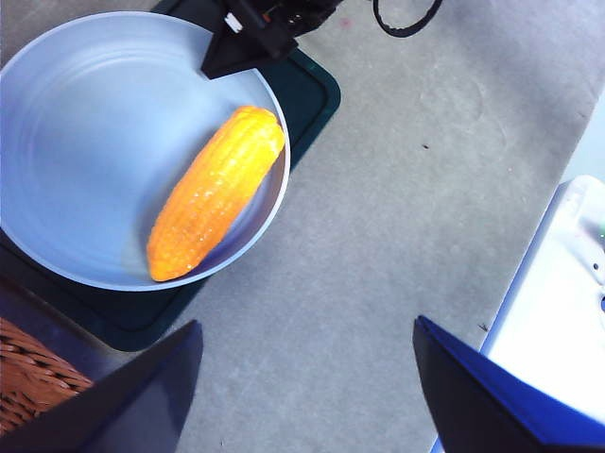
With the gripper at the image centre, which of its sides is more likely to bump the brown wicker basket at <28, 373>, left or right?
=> left
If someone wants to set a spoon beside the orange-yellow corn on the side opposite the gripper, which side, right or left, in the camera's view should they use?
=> left
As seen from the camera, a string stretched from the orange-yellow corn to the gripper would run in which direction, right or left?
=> right
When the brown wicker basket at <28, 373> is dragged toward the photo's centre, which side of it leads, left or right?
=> right
